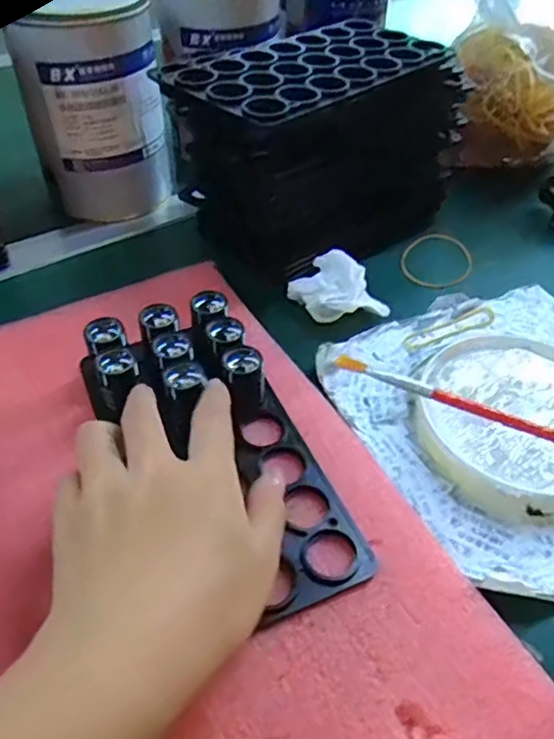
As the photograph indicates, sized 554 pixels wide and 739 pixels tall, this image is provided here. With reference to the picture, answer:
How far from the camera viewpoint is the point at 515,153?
22.23 inches

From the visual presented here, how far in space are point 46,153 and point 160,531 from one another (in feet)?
1.225

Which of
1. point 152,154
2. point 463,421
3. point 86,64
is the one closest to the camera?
point 463,421

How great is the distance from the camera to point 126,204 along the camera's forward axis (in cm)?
48.5

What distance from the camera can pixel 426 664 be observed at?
0.248m

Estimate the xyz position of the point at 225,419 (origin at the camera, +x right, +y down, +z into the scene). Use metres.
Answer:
(-0.024, 0.024, 0.279)

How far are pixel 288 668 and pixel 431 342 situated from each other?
23.0 cm

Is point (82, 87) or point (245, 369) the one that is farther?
point (82, 87)

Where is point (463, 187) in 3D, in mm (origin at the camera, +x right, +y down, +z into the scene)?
(169, -165, 534)

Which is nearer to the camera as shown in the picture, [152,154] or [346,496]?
[346,496]

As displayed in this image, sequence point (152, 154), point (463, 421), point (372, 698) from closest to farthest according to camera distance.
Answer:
1. point (372, 698)
2. point (463, 421)
3. point (152, 154)

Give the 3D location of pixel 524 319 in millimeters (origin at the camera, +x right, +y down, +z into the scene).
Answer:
(174, -35, 414)

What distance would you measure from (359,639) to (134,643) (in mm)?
113

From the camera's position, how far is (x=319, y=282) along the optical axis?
40.2 cm

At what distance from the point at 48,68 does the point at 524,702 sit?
46.6 centimetres

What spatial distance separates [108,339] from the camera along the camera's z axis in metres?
0.331

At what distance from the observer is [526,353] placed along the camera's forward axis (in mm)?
374

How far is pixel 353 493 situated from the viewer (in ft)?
0.989

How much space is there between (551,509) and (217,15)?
1.489 feet

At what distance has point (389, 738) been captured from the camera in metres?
0.228

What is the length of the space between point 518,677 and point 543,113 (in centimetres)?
44.8

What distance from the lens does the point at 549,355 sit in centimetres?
37.2

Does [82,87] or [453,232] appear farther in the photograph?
[453,232]
